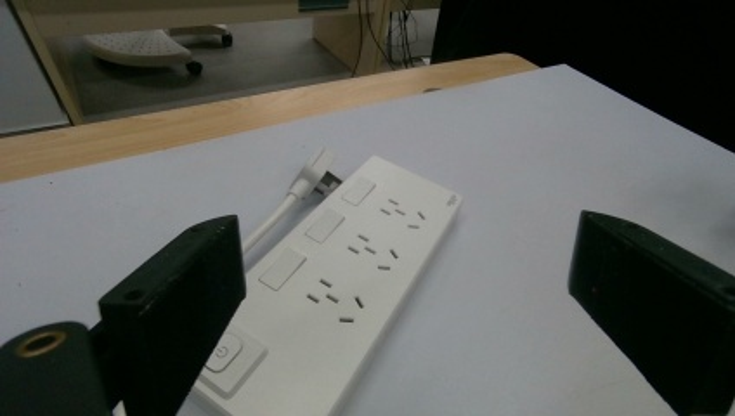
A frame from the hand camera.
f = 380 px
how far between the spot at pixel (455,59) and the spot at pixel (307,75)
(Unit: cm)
around 77.8 centimeters
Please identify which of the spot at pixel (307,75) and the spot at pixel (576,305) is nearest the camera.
the spot at pixel (576,305)
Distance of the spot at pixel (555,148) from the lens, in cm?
around 41.5 centimeters
